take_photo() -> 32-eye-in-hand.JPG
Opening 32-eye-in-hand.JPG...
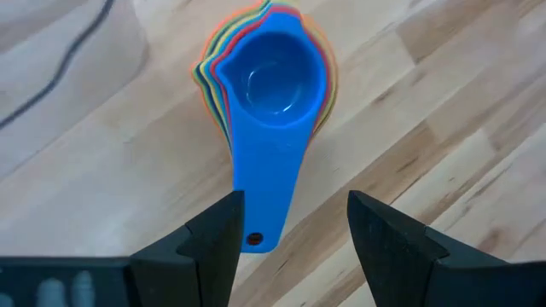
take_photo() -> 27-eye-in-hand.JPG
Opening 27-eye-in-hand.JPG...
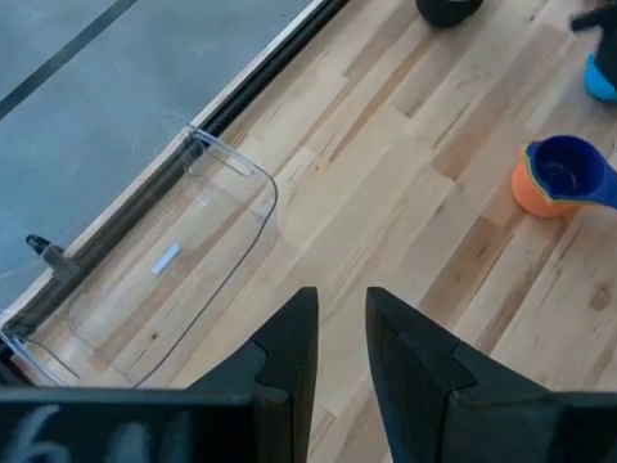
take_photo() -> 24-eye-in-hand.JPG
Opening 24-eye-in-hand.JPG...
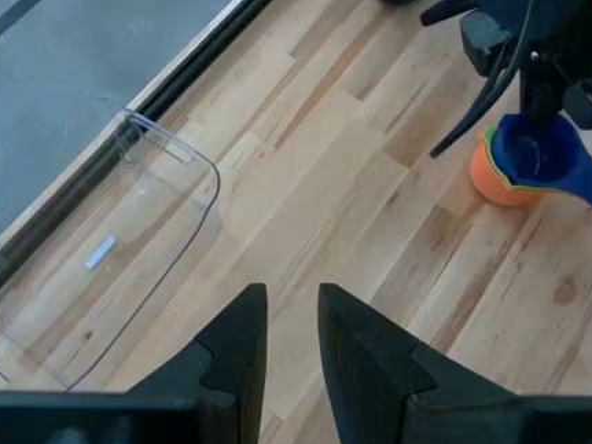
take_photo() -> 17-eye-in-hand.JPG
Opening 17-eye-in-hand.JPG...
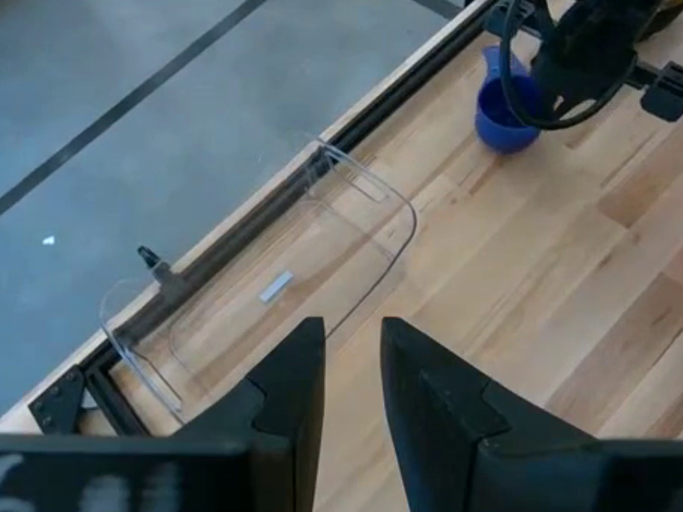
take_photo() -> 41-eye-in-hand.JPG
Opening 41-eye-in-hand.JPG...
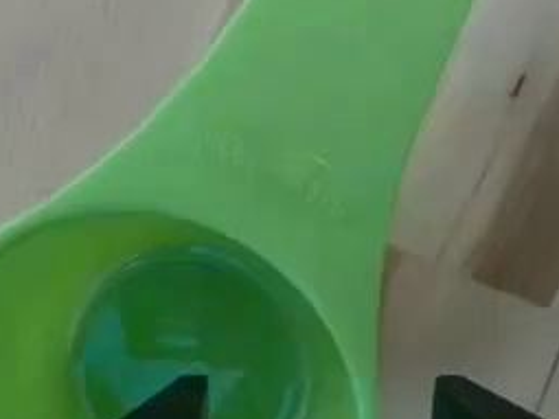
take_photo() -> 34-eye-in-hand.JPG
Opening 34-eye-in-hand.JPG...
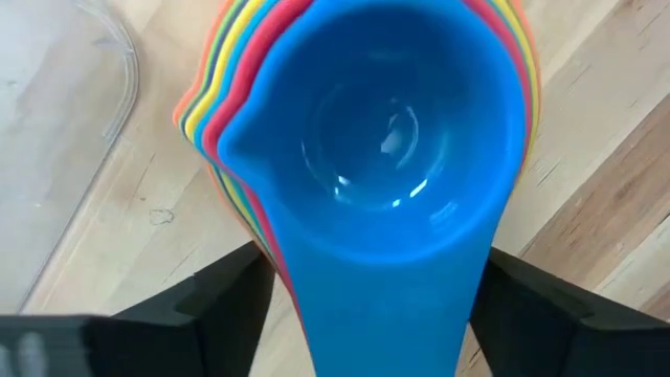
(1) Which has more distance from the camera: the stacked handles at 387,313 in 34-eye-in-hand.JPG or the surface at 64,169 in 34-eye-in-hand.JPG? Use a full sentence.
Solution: For the surface at 64,169 in 34-eye-in-hand.JPG versus the stacked handles at 387,313 in 34-eye-in-hand.JPG, the deeper object is the surface at 64,169 in 34-eye-in-hand.JPG.
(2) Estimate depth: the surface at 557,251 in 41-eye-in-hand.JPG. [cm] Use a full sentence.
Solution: Along the camera's viewing axis, the surface at 557,251 in 41-eye-in-hand.JPG is 15.2cm out.
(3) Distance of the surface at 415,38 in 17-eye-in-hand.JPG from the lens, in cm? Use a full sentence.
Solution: The estimated depth of the surface at 415,38 in 17-eye-in-hand.JPG from the camera is 180.1cm.
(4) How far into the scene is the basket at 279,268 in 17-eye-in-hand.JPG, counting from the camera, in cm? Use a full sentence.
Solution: The basket at 279,268 in 17-eye-in-hand.JPG appears at a camera distance of 51.6cm.
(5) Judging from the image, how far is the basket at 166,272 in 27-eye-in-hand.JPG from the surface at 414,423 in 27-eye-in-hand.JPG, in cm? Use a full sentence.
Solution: The real-world distance between the basket at 166,272 in 27-eye-in-hand.JPG and the surface at 414,423 in 27-eye-in-hand.JPG is approximately 44.4cm.
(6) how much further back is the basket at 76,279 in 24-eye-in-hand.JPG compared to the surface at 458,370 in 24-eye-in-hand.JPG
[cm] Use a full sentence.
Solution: Seen from the camera, the basket at 76,279 in 24-eye-in-hand.JPG lies further off than the surface at 458,370 in 24-eye-in-hand.JPG by about 38.3cm.
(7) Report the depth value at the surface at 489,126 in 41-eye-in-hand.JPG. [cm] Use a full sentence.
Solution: The estimated depth of the surface at 489,126 in 41-eye-in-hand.JPG from the camera is 15.2cm.
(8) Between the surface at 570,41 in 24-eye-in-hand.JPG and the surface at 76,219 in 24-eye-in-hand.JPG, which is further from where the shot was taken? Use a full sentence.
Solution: Given the surface at 76,219 in 24-eye-in-hand.JPG and the surface at 570,41 in 24-eye-in-hand.JPG, the farther one from the lens is the surface at 76,219 in 24-eye-in-hand.JPG.
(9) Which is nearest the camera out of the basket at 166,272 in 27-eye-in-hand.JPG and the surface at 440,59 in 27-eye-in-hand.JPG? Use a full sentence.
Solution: The nearer to the camera, of the basket at 166,272 in 27-eye-in-hand.JPG and the surface at 440,59 in 27-eye-in-hand.JPG, is the basket at 166,272 in 27-eye-in-hand.JPG.
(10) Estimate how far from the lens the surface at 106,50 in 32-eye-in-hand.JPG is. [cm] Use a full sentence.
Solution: The surface at 106,50 in 32-eye-in-hand.JPG has a depth from the camera of 19.0cm.
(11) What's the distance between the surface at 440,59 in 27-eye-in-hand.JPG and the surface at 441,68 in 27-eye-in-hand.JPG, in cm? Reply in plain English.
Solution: Straight-line distance, the surface at 440,59 in 27-eye-in-hand.JPG to the surface at 441,68 in 27-eye-in-hand.JPG: 1.5cm.
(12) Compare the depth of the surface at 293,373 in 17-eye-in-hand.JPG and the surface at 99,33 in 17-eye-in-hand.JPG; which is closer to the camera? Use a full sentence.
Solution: Measured from the camera, the closer of the surface at 293,373 in 17-eye-in-hand.JPG and the surface at 99,33 in 17-eye-in-hand.JPG is the surface at 293,373 in 17-eye-in-hand.JPG.
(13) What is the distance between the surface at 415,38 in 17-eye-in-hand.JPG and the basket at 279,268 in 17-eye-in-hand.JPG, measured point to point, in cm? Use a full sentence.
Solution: A string stretched from the surface at 415,38 in 17-eye-in-hand.JPG to the basket at 279,268 in 17-eye-in-hand.JPG would measure 155.7cm.
